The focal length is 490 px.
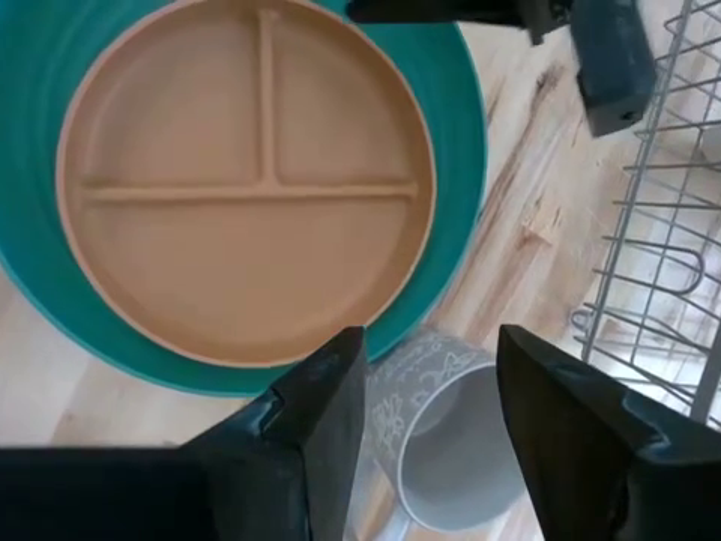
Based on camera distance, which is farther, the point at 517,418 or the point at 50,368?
the point at 50,368

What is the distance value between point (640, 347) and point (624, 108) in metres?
0.36

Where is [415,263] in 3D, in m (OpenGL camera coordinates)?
(0.033, 0.004, -0.286)

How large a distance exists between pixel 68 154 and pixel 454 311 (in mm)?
250

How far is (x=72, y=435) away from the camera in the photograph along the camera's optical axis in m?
0.27

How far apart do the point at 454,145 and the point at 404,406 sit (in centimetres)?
15.5

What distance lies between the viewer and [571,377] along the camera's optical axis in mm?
75

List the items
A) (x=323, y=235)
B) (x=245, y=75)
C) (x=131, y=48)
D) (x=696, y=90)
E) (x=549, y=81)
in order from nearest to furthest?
(x=131, y=48) < (x=245, y=75) < (x=323, y=235) < (x=549, y=81) < (x=696, y=90)

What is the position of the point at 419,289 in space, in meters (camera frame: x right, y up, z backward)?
(0.037, -0.011, -0.295)

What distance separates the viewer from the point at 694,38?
0.39m

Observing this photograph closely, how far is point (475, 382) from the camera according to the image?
323mm

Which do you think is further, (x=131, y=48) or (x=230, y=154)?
(x=230, y=154)

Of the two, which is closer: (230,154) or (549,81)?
(230,154)

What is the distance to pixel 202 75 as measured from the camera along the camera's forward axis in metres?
0.23

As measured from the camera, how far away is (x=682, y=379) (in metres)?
0.47

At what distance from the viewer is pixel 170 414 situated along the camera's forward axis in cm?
28.8

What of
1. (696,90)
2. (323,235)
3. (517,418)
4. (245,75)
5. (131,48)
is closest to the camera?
(517,418)

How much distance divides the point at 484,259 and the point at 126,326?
234mm

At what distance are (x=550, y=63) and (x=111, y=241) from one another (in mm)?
305

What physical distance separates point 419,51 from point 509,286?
0.600ft

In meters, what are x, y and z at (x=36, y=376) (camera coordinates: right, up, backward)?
(-0.167, -0.055, -0.259)

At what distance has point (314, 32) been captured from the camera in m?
0.24

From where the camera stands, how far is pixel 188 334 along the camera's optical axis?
0.25 meters
